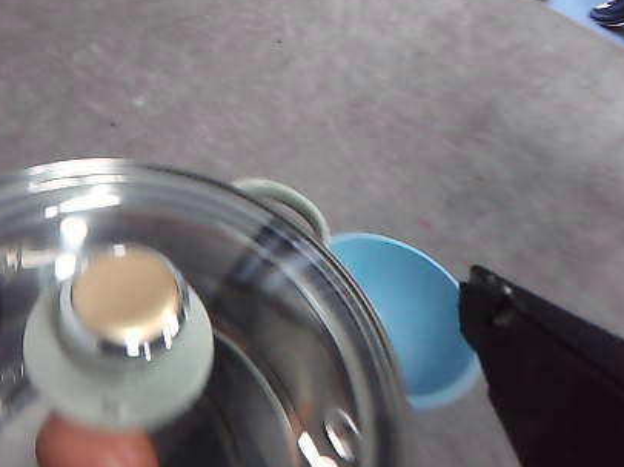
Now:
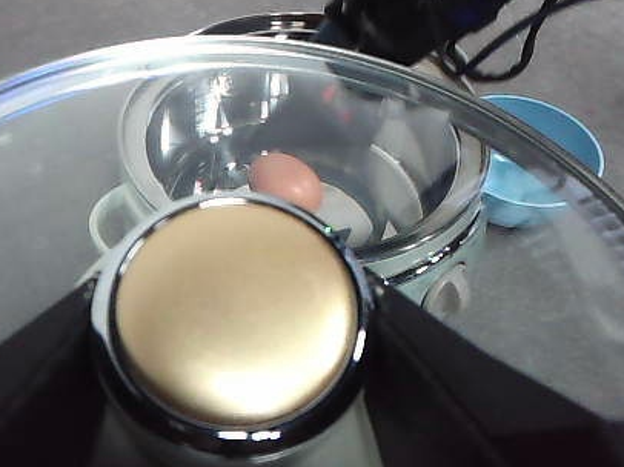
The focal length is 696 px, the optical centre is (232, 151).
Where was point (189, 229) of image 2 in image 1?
moved
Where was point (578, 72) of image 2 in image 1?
[402, 168]
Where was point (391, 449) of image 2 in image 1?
on the gripper
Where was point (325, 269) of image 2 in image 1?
moved
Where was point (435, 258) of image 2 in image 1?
out of view
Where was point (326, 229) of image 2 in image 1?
moved
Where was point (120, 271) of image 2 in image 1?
moved
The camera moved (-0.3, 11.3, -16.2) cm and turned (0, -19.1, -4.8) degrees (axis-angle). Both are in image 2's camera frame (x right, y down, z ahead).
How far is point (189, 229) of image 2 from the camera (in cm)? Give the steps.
In image 1: it moved, so can't triangulate
Depth by eye ≈ 10.9 cm
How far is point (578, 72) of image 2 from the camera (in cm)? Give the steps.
In image 1: (402, 168)
Lens distortion: small
Without the rotation = (402, 168) rotated by (0, 19.1, 4.8) degrees = (678, 198)
Shift in y = 198 - 72 = 126 px
Pixels from centre = 198 - 151 = 47 px
Depth = (focal length · move down - pixels from centre · move ahead) / shift = (696 · 11.3 - 47 · (-16.2)) / 126 = (7864.8 - (-761.4)) / 126 = 8626.2 / 126 = 68.5 cm
